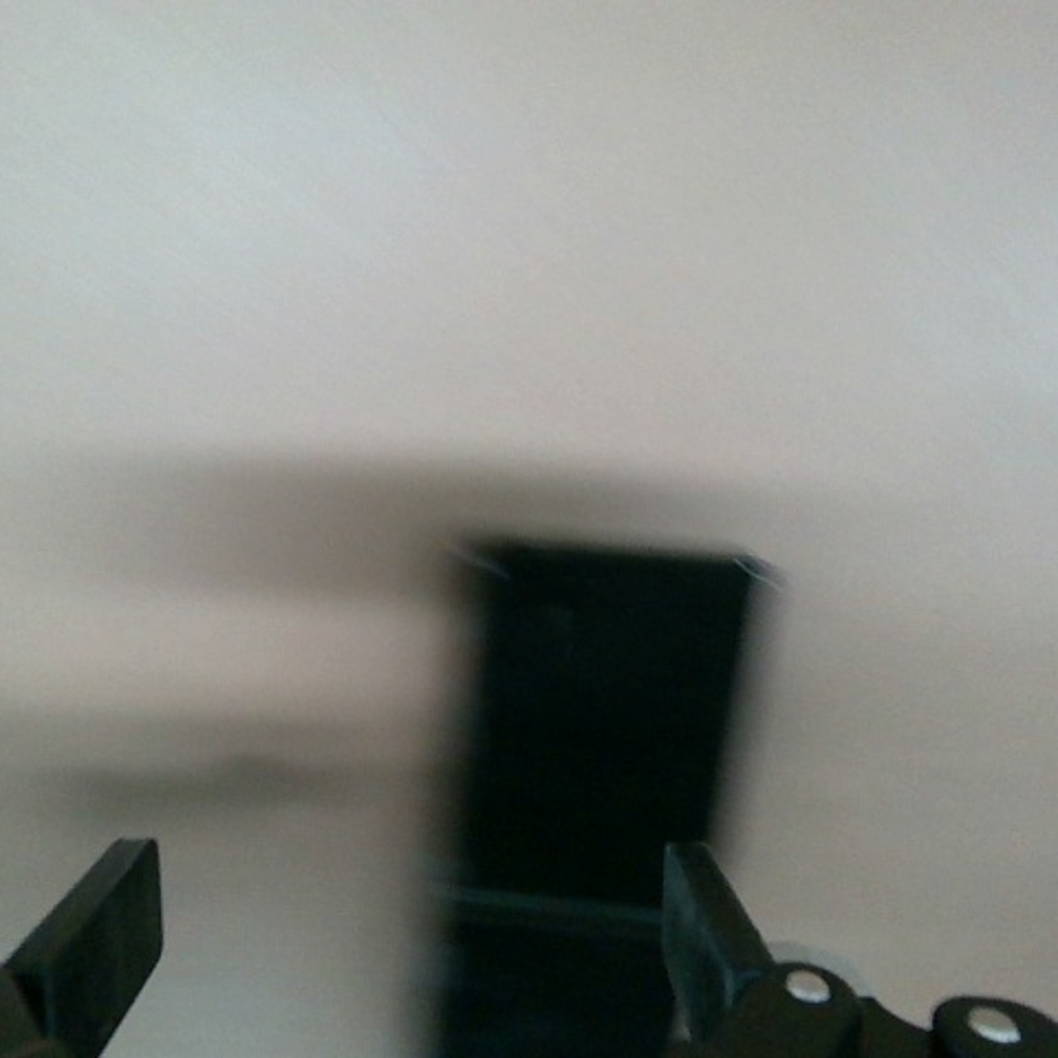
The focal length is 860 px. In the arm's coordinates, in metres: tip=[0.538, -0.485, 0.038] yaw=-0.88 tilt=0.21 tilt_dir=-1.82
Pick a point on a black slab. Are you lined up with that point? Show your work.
Black slab: at (605, 752)
Spot straight below the gripper: (398, 729)
Error right in the image ~ 0.052 m
Error up in the image ~ -0.008 m
Image right, in the arm's axes = (cos(yaw), sin(yaw)) = (cos(-0.88), sin(-0.88)) = (0.637, -0.771)
Image up, in the arm's axes = (-sin(yaw), cos(yaw)) = (0.771, 0.637)
Move = error right * image right + error up * image up = 0.052 * (0.637, -0.771) + (-0.008) * (0.771, 0.637) = (0.027, -0.045) m
Target = tip + move = (0.538, -0.485) + (0.027, -0.045) = (0.565, -0.530) m
Length of the move = sqrt(0.027**2 + (-0.045)**2) = 0.052 m
Lined up (within 0.02 m)? 0.052 >= 0.02, so no
